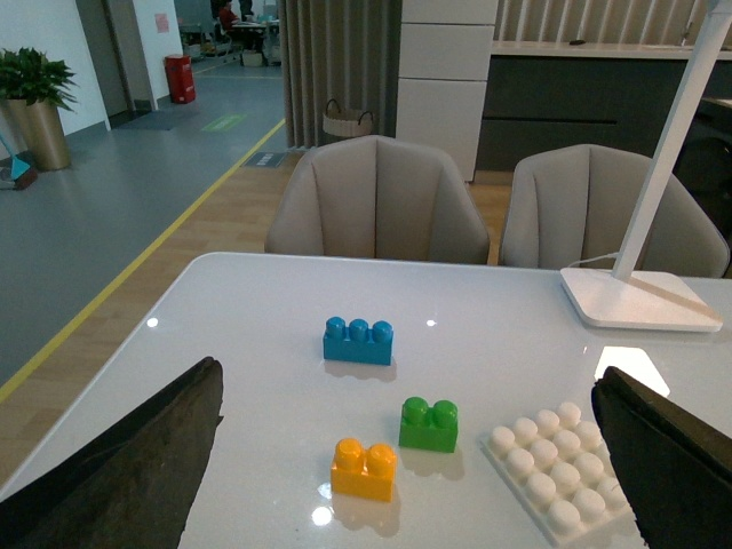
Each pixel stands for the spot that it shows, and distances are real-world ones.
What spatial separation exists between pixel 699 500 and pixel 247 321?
27.71 inches

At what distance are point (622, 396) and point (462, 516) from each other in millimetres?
425

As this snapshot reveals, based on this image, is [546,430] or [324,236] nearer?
[546,430]

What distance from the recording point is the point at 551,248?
3.243 ft

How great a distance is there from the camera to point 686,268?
3.059 feet

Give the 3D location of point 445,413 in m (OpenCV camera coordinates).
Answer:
(0.087, 0.142, 0.490)

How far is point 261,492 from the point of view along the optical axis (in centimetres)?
47.4

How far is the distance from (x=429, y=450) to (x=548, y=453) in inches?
5.02

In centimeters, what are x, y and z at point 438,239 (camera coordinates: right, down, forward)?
(16.3, -9.2, 101.3)

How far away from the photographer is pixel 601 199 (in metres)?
0.988

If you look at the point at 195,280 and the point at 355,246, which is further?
the point at 355,246

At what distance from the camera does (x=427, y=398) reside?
0.592m

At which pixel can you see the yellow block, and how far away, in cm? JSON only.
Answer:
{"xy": [365, 469], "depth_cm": 45.0}

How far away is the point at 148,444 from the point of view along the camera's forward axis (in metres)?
0.072

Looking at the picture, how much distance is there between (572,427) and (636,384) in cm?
49.9

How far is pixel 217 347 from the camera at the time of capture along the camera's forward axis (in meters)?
0.680

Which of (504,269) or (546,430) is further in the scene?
(504,269)

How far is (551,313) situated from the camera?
0.766 metres
